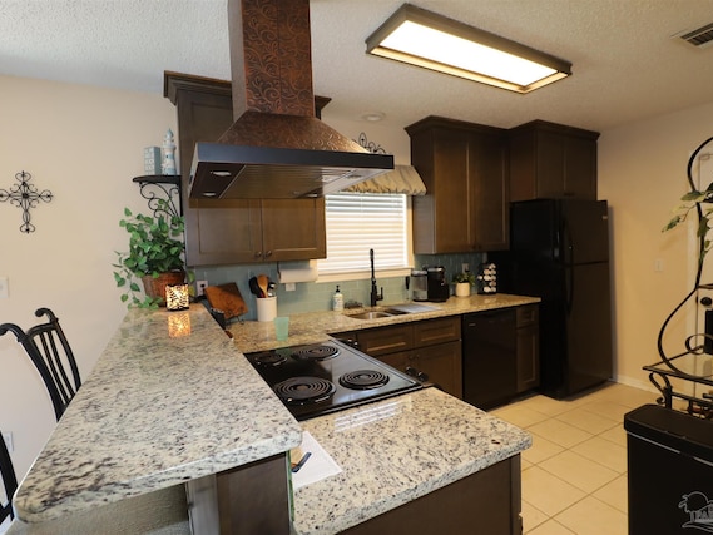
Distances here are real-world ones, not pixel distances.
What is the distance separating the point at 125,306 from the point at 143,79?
1.45 m

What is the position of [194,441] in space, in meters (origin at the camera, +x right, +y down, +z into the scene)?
(-0.26, 0.28, 0.59)

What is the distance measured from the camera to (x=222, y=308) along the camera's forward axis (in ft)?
8.04

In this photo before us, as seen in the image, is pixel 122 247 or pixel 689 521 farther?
pixel 122 247

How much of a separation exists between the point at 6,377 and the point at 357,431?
2.39 meters

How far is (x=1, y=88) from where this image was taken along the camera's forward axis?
2108mm

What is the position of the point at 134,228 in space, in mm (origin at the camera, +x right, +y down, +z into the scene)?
(-1314, -230, 2147)

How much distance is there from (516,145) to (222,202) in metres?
2.81

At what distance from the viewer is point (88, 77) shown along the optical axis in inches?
85.8

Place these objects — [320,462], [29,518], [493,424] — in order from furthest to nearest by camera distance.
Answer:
[493,424]
[320,462]
[29,518]

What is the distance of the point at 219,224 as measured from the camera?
240 cm

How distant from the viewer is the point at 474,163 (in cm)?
349

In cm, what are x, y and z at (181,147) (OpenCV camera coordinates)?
(-110, -75, 227)

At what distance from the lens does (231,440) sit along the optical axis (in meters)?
0.59

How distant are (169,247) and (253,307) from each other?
2.68 feet

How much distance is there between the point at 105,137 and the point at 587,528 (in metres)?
3.60

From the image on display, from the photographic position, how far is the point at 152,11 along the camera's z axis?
5.27 ft

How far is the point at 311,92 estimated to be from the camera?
4.93 ft

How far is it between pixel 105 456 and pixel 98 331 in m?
2.25

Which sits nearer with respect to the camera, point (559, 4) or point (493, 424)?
point (493, 424)

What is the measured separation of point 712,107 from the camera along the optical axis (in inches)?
122

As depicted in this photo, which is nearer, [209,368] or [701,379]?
[209,368]

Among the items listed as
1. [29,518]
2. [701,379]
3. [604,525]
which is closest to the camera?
[29,518]
